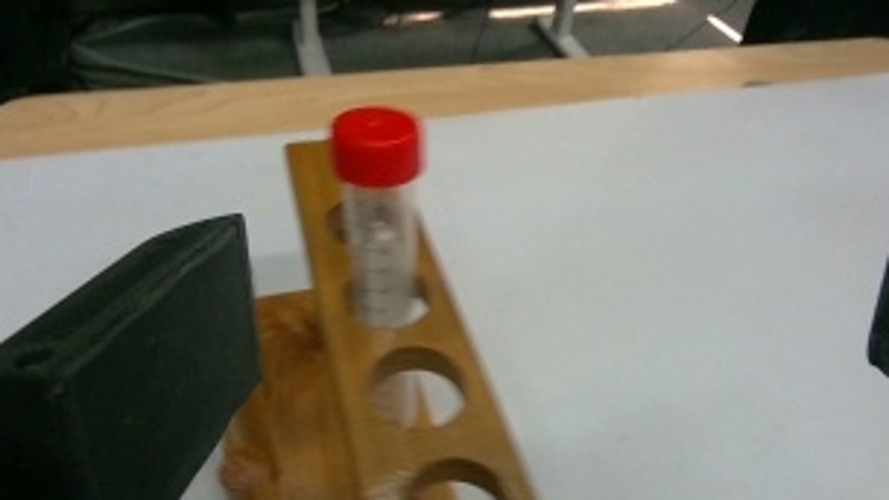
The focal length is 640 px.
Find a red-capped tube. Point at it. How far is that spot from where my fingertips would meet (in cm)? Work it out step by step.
Where the fingertips would meet: pixel (557, 259), depth: about 11.4 cm
Red-capped tube: pixel (375, 217), depth: about 14.7 cm
Ahead = object depth - fingertip depth = 14.7 - 11.4 = 3.3 cm
Right of the fingertips: about -3.9 cm
Down from the fingertips: about -0.7 cm
Total distance = sqrt(ahead^2 + right^2 + down^2) = sqrt(3.3^2 + (-3.9)^2 + (-0.7)^2) = 5.2 cm
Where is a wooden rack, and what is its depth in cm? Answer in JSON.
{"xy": [384, 451], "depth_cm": 13.3}
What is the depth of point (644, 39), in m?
2.041
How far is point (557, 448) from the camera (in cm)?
23.4
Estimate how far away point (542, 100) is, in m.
0.467
